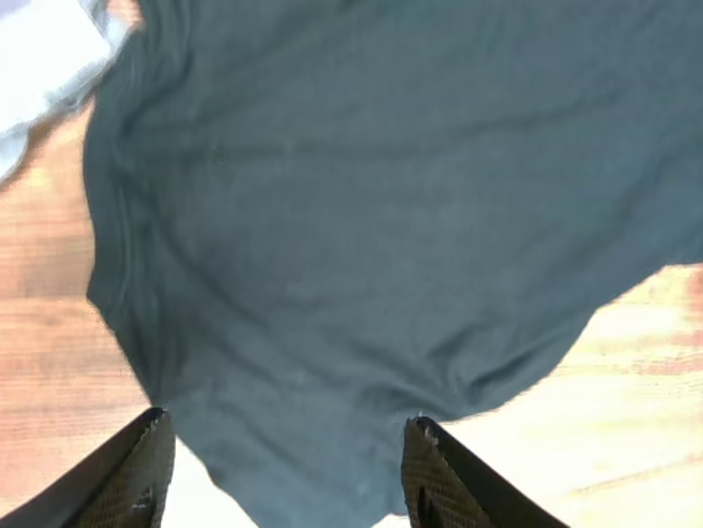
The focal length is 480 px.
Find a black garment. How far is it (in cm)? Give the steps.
Position in the image: (396, 176)
Edges: (95, 264), (664, 264)
Apparent size = 664 - 95 = 569 px
Real size ~ 41.8 cm
Distance from the camera = focal length * real size / apparent size = 480 * 41.8 / 569 = 35.3 cm
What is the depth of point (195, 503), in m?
0.343
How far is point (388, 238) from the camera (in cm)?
33.0
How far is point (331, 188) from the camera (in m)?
0.319
